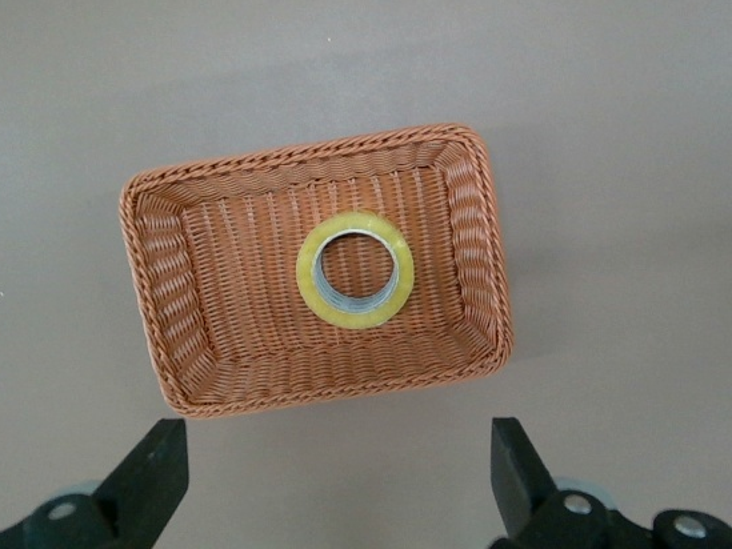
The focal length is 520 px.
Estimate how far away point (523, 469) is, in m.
0.119
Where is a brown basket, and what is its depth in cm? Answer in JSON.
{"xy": [216, 228], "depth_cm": 53.2}
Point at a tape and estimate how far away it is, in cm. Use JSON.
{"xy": [350, 312], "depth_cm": 49.7}
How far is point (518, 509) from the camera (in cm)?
12.1
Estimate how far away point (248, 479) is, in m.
0.575
